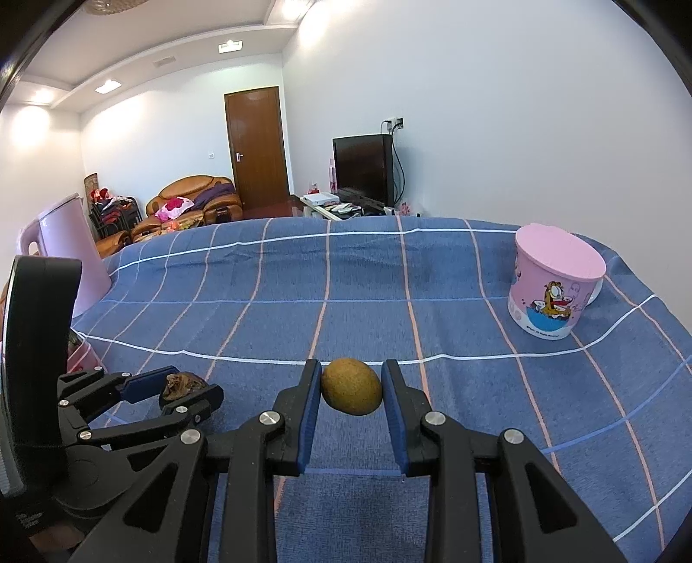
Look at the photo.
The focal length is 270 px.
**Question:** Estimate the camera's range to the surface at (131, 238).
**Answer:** 2509 mm.

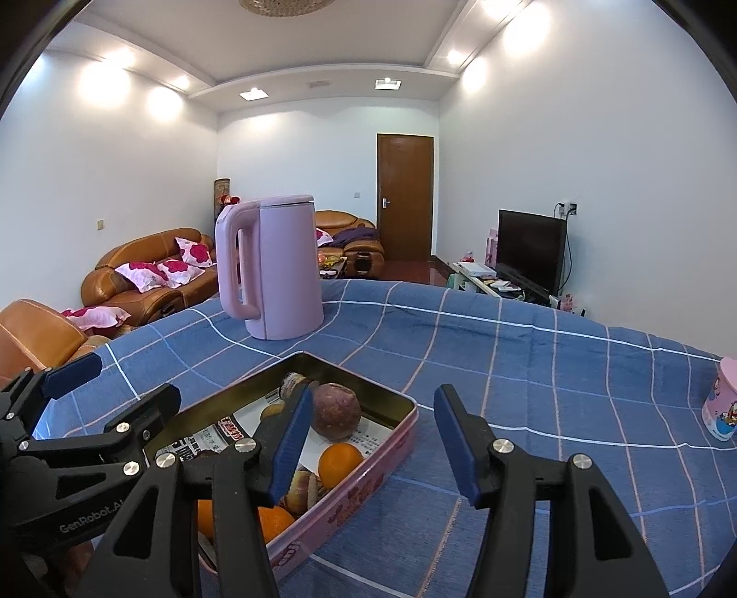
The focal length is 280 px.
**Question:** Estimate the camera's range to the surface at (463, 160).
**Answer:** 2878 mm.

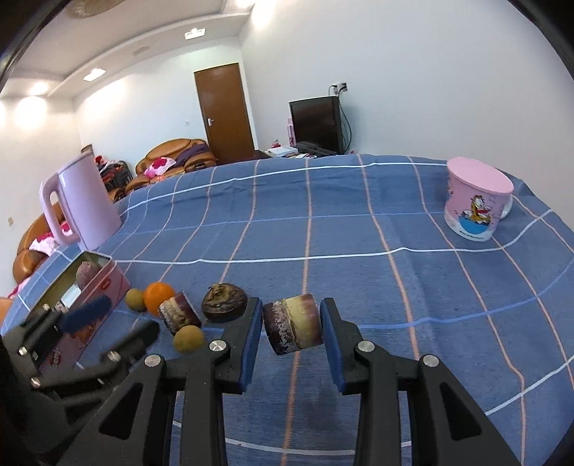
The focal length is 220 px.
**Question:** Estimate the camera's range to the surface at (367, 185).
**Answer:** 307 mm.

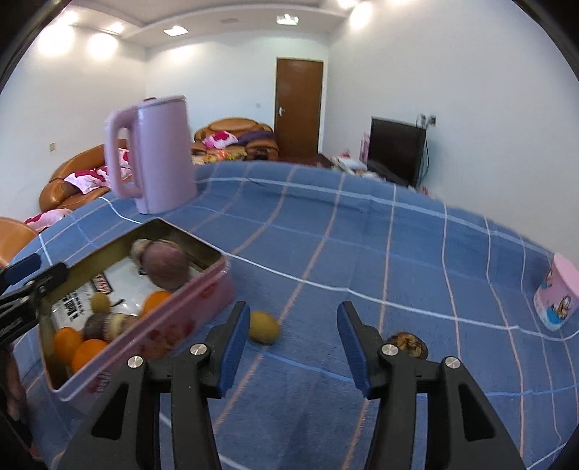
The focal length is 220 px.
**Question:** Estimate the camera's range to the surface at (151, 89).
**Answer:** 2800 mm.

